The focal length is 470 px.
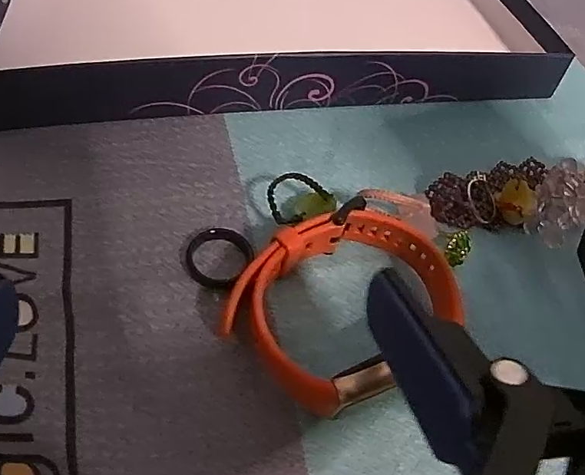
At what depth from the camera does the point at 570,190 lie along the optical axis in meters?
0.173

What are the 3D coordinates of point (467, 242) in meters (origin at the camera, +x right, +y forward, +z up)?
(0.066, 0.168, -0.004)

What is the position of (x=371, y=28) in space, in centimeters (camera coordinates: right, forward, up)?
(4.8, 24.0, 11.2)

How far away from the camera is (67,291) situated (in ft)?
0.456

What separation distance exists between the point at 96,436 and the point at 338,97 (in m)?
0.160

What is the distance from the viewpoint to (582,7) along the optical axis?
320 millimetres

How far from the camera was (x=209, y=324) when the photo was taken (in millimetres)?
144

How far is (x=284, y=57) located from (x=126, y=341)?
0.116 m

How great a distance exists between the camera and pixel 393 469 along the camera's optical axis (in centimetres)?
12.9

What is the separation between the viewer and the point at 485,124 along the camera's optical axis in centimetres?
21.5

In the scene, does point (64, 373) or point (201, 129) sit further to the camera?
point (201, 129)

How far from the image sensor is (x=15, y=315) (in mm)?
95

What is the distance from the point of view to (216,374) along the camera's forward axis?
0.136 m

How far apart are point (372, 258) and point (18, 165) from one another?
13.8cm

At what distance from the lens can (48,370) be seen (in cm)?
12.4

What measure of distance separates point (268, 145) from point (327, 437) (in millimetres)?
112

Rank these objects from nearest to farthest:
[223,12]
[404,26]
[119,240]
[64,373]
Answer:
[64,373], [119,240], [223,12], [404,26]

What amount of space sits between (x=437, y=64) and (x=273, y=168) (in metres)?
0.088

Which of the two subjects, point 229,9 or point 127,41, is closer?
point 127,41

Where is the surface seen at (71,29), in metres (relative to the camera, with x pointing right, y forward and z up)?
(-0.109, 0.199, 0.103)

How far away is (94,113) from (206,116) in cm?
4.6

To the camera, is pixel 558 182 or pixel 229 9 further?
pixel 229 9

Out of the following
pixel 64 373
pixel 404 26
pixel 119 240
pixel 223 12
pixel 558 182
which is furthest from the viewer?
pixel 404 26
